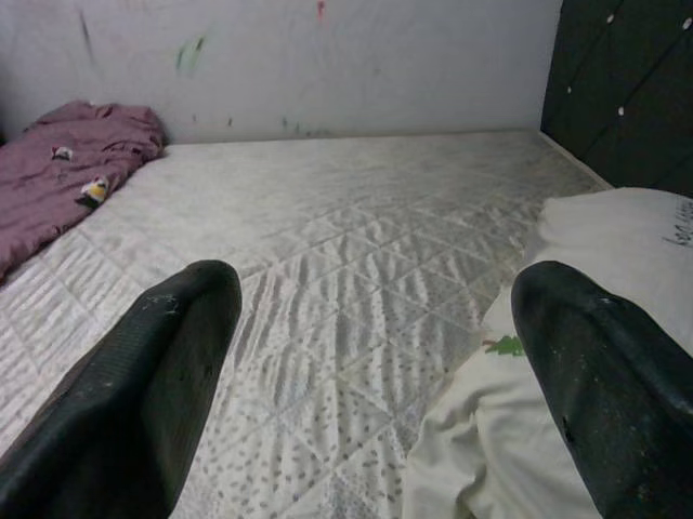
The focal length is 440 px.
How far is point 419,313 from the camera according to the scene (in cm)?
66.9

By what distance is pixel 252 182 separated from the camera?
3.751ft

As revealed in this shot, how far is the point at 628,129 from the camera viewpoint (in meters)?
0.945

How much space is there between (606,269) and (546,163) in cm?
76.4

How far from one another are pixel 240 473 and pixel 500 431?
269 millimetres

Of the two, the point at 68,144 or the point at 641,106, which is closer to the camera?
the point at 641,106

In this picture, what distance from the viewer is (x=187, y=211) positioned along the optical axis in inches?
39.74

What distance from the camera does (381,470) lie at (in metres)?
0.457

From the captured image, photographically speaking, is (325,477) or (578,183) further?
(578,183)

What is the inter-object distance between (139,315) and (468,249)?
79.0 centimetres

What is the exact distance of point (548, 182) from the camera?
1.054m

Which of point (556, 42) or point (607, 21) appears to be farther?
point (556, 42)

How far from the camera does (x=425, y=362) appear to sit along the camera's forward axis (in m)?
0.583

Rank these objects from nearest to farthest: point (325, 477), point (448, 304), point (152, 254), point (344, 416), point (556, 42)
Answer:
point (325, 477) → point (344, 416) → point (448, 304) → point (152, 254) → point (556, 42)

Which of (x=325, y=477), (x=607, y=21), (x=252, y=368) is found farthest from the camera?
(x=607, y=21)

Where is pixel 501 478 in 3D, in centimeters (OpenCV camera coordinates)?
(13.8, 19.6, 39.2)

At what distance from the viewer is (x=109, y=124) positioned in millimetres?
1323

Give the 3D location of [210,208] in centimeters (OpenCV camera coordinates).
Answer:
(-32.1, -12.1, 102.0)

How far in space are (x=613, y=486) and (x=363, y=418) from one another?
468mm

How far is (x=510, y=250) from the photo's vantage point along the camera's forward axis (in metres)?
0.808

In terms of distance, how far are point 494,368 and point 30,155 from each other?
1.366 metres

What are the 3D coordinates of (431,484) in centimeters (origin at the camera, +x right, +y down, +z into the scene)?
(7.8, 21.3, 41.3)

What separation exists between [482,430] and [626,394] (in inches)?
14.51
